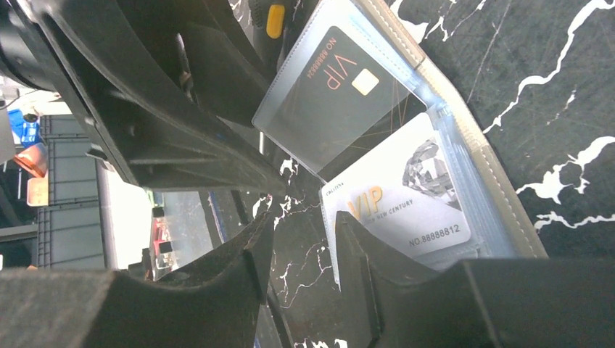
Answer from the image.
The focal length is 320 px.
gripper pushed 8 centimeters where it points... still short of the black card seen at (349, 104)?
(A) No (B) Yes
A
How far across, left or right, is the black card seen at (349, 104) from the jaws?
(A) 2.2 centimeters to the left (B) 2.2 centimeters to the right
B
